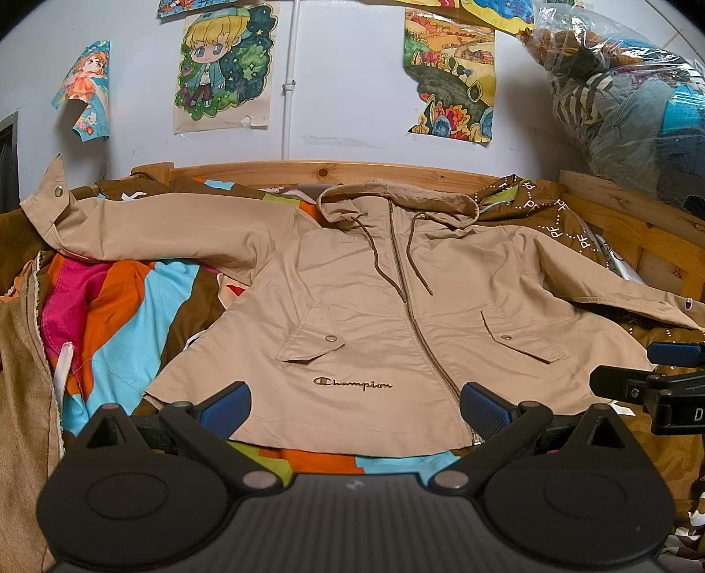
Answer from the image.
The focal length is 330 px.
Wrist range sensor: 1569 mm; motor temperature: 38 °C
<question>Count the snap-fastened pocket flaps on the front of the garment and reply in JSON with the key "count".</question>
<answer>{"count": 2}</answer>
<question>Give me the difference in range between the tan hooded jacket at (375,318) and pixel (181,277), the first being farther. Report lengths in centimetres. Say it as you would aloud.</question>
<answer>Eight centimetres</answer>
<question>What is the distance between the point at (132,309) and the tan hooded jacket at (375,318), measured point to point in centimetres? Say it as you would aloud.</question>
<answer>Thirty-three centimetres</answer>
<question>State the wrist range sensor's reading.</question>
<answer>1569 mm</answer>
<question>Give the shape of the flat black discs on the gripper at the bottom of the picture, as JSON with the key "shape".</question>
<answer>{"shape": "round"}</answer>
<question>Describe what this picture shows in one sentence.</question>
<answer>A tan hooded Champion jacket is spread out on top of colourful fabric in front of a wall with illustrated posters, with a black gripper with blue pads in the foreground.</answer>
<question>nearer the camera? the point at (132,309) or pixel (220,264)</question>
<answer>The point at (132,309)</answer>
